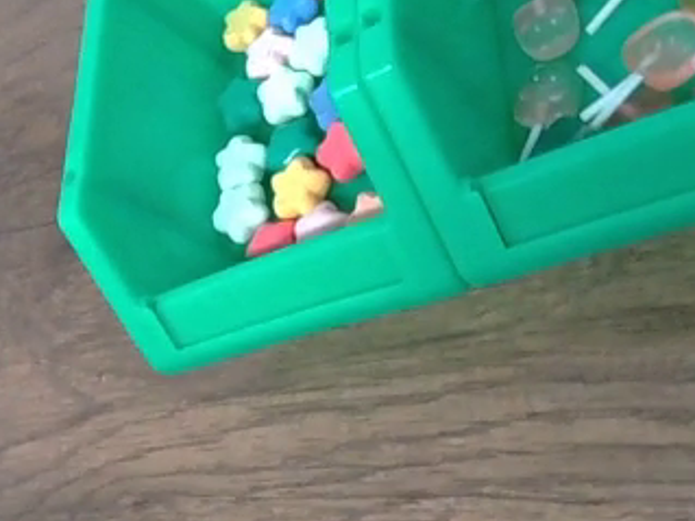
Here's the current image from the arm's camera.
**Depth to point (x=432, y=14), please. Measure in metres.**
0.246 metres from the camera.

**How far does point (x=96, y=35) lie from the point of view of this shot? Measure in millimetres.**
About 309 millimetres.

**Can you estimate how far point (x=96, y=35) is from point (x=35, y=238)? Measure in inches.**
About 6.1 inches, straight-line.

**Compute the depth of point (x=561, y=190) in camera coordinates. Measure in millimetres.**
Around 219 millimetres.

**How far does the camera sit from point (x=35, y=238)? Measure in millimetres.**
427 millimetres or so.

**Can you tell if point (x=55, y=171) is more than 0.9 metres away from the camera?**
nope

